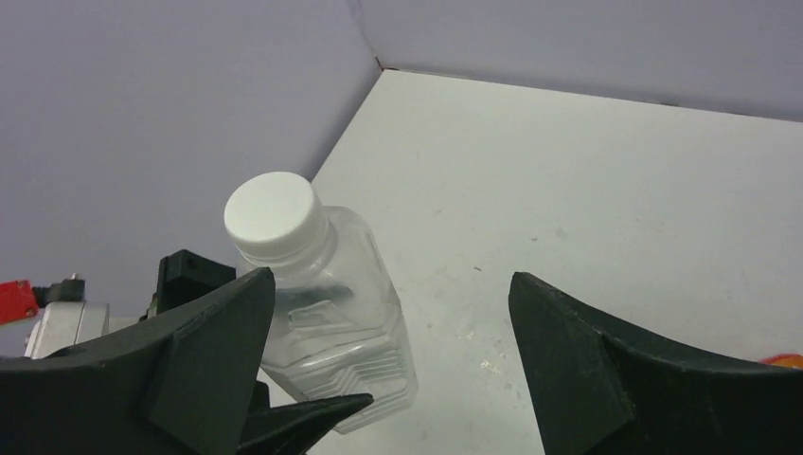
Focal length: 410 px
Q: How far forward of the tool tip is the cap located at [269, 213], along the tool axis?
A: The approach depth from the fingertips to the cap located at [269, 213] is about 29mm.
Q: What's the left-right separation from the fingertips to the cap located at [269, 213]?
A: The lateral move that lines the hand up with the cap located at [269, 213] is 49mm left.
